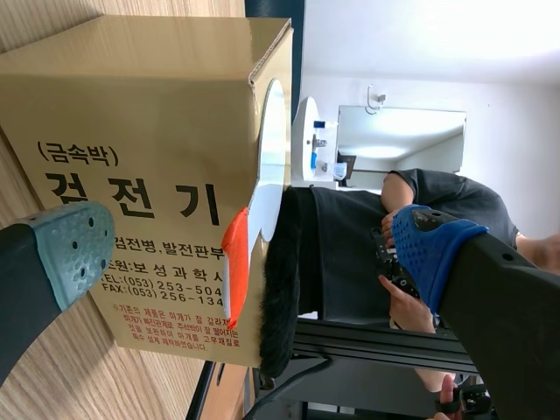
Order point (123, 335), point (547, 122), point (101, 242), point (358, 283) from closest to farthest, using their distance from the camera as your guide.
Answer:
point (101, 242) < point (123, 335) < point (358, 283) < point (547, 122)

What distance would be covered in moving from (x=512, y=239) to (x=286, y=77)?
39.27 inches

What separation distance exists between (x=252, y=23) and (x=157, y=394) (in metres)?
0.294

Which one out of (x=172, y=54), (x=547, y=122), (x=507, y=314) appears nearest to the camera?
(x=507, y=314)

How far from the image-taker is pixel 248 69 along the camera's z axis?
0.111m

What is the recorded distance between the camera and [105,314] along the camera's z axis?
19.8 centimetres

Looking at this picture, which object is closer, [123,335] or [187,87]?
[187,87]

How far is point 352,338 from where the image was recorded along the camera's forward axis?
0.805 metres

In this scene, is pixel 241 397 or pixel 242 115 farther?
pixel 241 397

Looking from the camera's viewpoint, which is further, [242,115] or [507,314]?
[242,115]

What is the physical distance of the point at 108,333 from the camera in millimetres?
213

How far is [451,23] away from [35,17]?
2.082 m

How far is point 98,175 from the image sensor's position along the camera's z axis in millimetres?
134

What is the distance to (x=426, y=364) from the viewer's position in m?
0.776

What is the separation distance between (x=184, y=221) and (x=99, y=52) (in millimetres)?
72

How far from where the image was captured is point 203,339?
198 mm

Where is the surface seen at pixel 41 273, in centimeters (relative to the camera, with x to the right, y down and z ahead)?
(-6.1, 1.6, 8.4)

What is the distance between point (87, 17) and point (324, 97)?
2570 millimetres

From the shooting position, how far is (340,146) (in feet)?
9.533

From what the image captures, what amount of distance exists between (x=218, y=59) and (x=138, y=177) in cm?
5.3

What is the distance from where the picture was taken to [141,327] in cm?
20.2

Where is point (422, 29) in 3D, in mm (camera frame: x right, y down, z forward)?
(745, -974, 1844)

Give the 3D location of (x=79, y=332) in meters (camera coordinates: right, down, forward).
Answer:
(-0.114, 0.068, 0.187)
